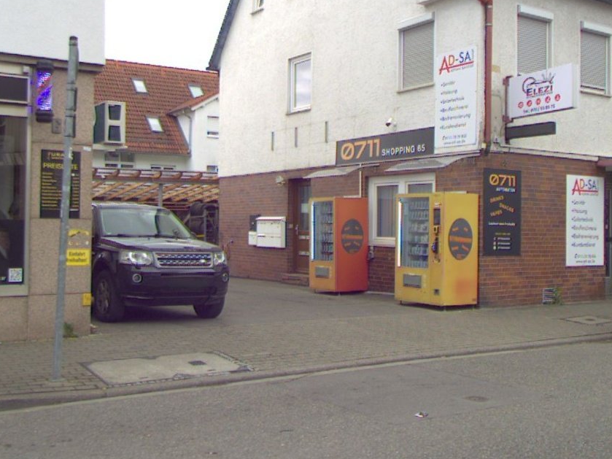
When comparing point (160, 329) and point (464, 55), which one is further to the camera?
point (464, 55)

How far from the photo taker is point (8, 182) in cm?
1011

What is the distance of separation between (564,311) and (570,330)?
1.79 m

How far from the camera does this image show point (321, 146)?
54.3ft

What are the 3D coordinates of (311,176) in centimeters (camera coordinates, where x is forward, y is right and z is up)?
(1693, 11, 119)

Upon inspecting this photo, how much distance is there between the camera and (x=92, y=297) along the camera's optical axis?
10.1m

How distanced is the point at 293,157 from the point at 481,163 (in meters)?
5.52

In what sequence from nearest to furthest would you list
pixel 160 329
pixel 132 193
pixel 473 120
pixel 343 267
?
1. pixel 160 329
2. pixel 473 120
3. pixel 343 267
4. pixel 132 193

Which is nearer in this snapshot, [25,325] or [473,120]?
[25,325]

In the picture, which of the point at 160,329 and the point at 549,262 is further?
the point at 549,262

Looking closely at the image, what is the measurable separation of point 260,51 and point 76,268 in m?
11.2

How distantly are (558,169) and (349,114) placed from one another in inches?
172

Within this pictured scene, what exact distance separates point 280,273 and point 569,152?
278 inches

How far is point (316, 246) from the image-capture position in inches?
617

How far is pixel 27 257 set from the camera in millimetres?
8397

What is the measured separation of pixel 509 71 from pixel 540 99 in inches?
47.7

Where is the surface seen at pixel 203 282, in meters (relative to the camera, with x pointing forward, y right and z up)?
(10.02, -1.44, -0.71)

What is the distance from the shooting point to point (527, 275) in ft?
45.3

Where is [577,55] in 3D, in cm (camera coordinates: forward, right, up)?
(1477, 540, 334)

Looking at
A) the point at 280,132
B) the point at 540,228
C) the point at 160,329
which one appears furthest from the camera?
the point at 280,132

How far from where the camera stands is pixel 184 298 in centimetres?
1001

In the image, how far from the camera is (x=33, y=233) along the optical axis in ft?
27.5

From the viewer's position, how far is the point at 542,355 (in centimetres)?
892
